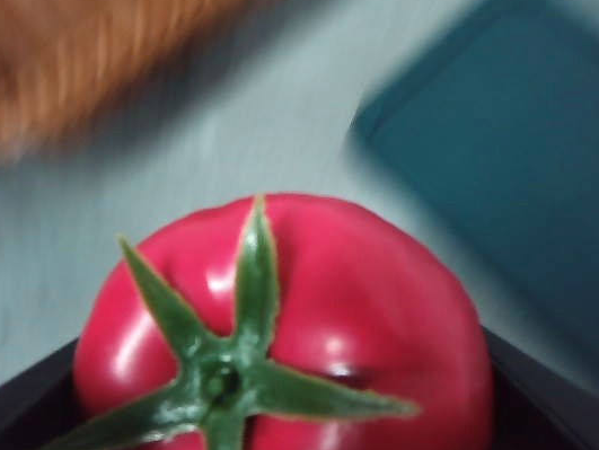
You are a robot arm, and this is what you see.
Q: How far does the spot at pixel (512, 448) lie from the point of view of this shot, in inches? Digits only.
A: 3.4
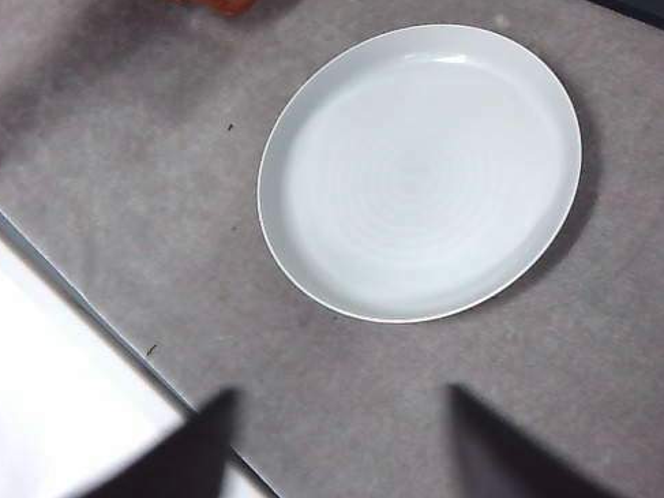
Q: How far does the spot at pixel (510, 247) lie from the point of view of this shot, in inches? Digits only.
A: 12.8
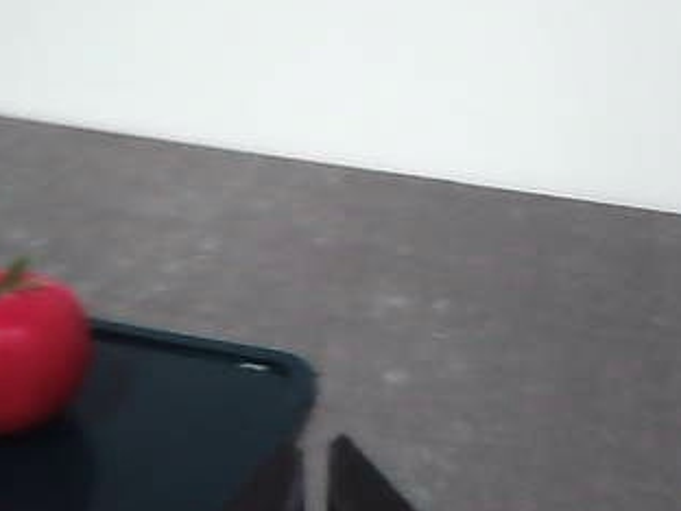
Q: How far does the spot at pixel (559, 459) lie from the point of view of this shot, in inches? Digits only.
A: 18.4
